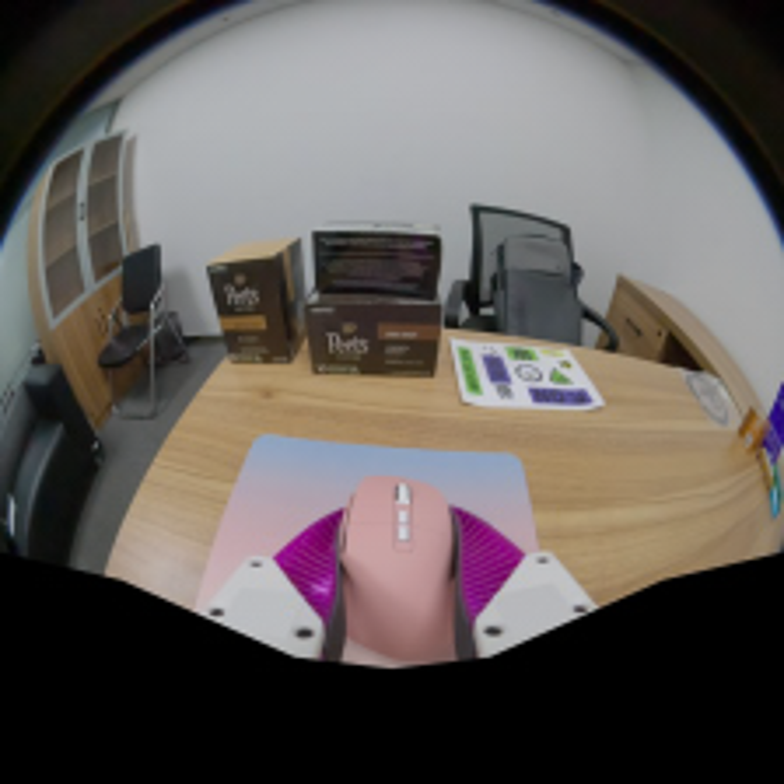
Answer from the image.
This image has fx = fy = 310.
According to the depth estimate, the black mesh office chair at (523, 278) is 35.5 inches from the camera.
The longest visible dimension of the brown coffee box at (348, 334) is 5.6 inches.
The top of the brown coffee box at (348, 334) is 3.9 inches above the work surface.
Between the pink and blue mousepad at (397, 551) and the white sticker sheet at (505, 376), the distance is 12.4 inches.
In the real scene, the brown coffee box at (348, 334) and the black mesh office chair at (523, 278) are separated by 31.8 inches, point to point.
